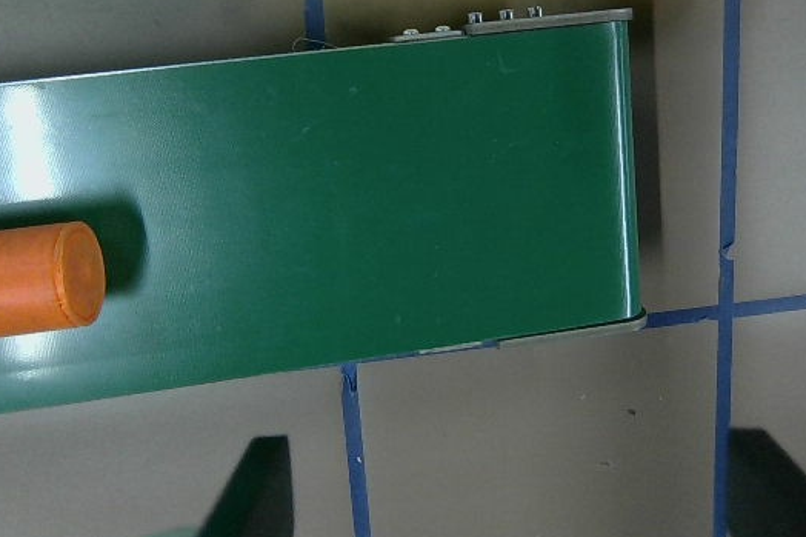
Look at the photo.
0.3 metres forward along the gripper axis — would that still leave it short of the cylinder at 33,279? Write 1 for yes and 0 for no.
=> 0
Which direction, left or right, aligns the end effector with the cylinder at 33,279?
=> left
